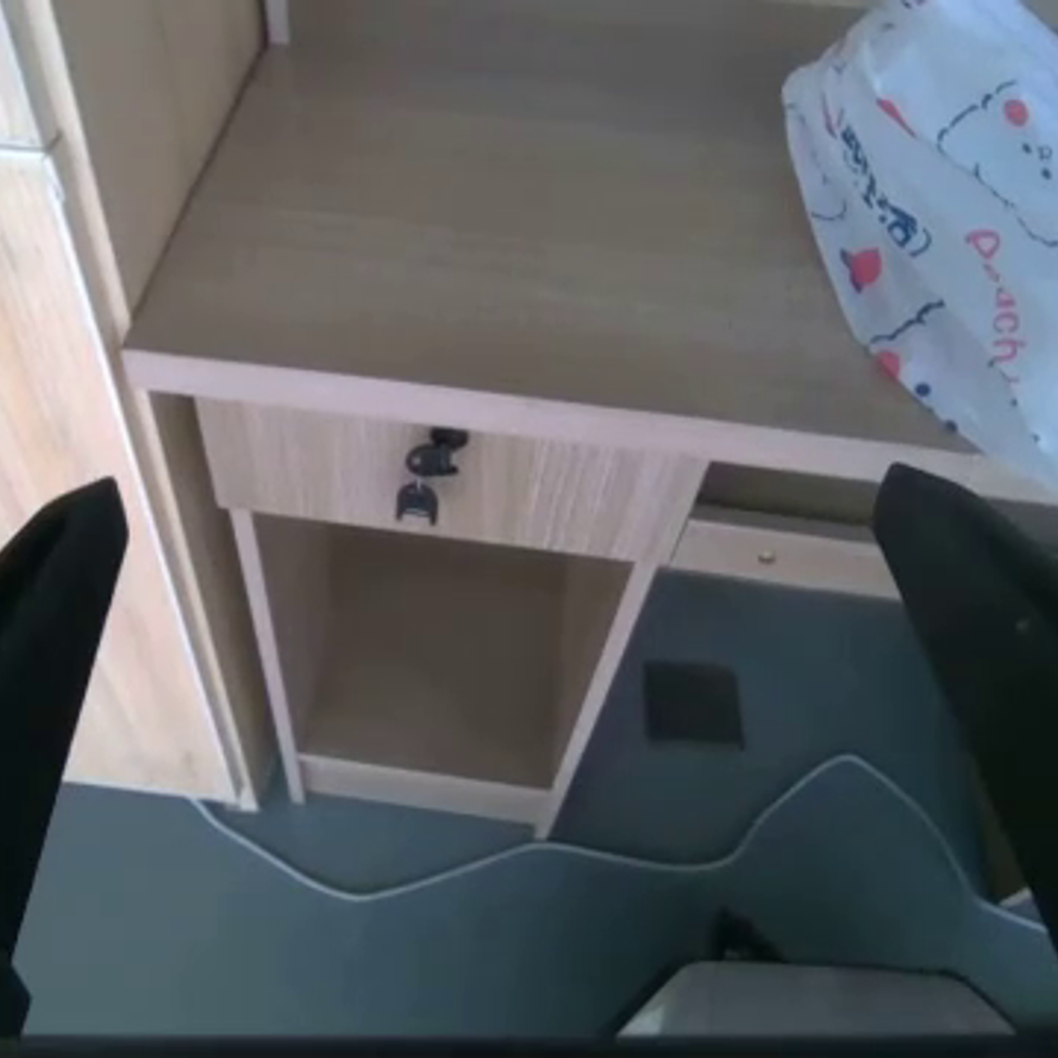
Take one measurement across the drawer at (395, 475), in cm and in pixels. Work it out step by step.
Actual size ≈ 29.5 cm
Edge pixels: (207, 452), (685, 512)
Apparent size = √((685 − 207)² + (512 − 452)²) = 482 px
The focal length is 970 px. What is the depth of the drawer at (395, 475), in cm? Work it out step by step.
Depth = focal length × actual size ÷ apparent size = 970 × 29.5 ÷ 482 = 59.4 cm
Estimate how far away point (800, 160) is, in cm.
59.1
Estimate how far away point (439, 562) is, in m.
1.191
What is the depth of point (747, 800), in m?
1.184
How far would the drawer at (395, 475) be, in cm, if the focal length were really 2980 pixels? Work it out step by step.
Depth = focal length × actual size ÷ apparent size = 2980 × 29.5 ÷ 482 = 182.4 cm
